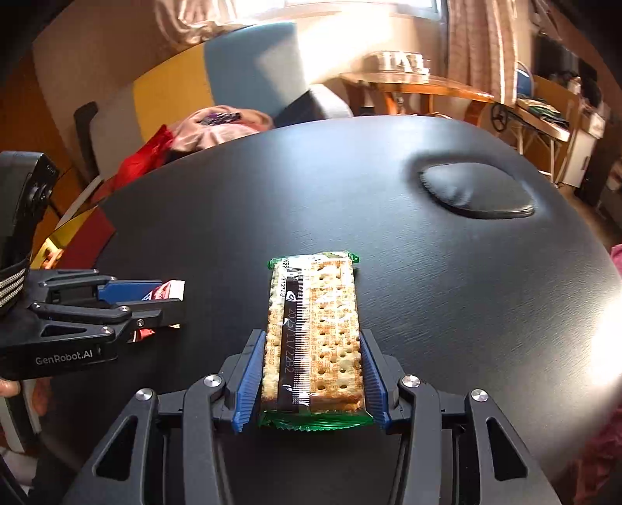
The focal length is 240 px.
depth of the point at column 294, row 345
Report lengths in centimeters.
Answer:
11 centimeters.
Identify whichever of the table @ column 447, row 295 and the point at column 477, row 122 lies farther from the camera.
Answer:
The point at column 477, row 122.
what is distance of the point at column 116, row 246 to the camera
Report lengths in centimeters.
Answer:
25 centimeters.
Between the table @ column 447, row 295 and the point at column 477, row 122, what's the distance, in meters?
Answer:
0.98 meters.
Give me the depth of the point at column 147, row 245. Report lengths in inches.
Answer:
9 inches.
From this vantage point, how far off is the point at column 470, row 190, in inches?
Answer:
8 inches.
